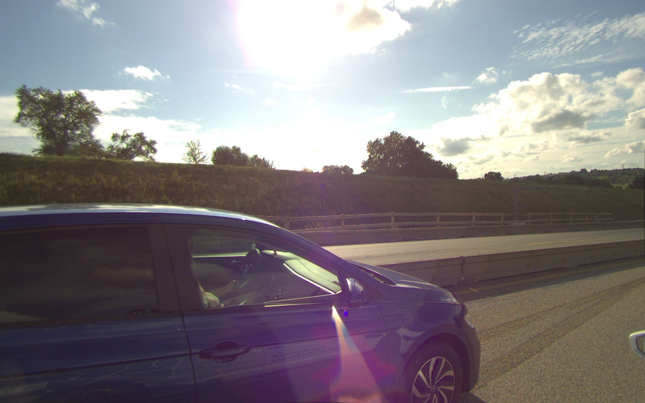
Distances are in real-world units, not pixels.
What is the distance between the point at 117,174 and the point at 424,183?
57.3 m

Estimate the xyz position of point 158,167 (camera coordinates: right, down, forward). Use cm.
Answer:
(-2304, -487, 4577)

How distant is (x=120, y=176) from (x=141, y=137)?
14929 mm

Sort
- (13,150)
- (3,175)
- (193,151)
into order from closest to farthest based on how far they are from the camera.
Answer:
(3,175) → (13,150) → (193,151)

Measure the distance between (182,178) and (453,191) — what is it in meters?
56.9

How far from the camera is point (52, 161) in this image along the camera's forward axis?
39.8m

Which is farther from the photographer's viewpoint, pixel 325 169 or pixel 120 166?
pixel 325 169

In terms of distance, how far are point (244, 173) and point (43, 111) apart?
3176cm

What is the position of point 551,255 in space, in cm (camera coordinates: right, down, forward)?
(557, 122, 813)

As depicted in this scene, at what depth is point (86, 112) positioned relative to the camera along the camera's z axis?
53.6 m

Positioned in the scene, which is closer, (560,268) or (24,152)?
(560,268)

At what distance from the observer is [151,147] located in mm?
55096

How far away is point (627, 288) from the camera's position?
5.87 meters

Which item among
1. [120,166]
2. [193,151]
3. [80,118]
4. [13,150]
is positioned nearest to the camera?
[120,166]

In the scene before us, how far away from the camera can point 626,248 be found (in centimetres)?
1031

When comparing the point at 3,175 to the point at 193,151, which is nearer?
the point at 3,175

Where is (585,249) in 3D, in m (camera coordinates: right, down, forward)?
(7.04, 1.19, 8.94)

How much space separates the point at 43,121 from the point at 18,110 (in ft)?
19.5

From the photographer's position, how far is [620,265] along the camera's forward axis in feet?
27.0

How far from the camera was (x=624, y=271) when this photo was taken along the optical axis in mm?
7492

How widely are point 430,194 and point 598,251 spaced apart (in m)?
61.3

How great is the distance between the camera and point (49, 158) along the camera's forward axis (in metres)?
39.9

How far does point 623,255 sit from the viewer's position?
9.80 metres
